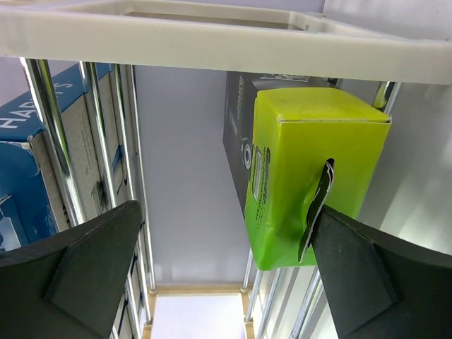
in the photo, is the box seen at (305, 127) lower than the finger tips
No.
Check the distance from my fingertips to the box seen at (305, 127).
Around 0.061 meters, I'd say.
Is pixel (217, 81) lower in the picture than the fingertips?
No.
